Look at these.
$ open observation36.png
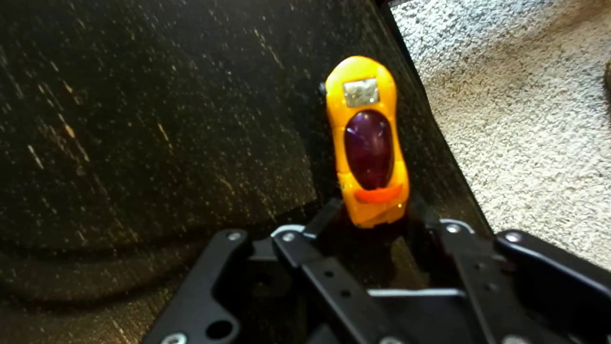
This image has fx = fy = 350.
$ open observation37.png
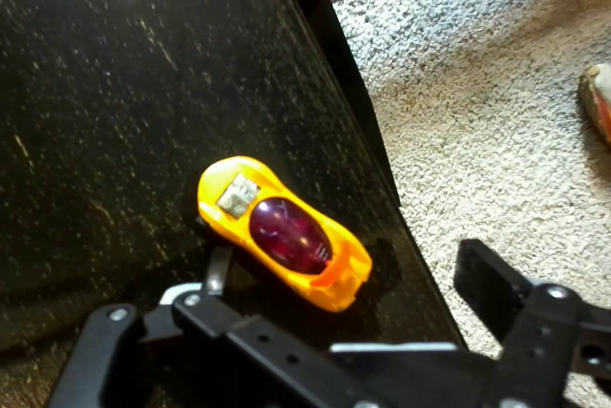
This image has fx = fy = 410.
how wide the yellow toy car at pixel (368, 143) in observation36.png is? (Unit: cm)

2.6

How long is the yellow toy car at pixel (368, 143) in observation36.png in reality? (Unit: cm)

7.1

